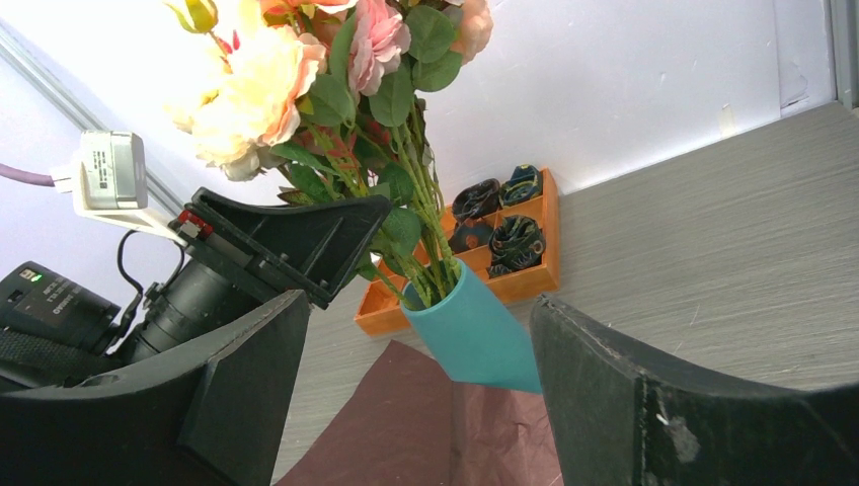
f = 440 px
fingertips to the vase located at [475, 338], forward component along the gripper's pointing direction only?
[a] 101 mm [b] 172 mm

a

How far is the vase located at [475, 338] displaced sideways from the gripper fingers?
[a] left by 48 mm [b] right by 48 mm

b

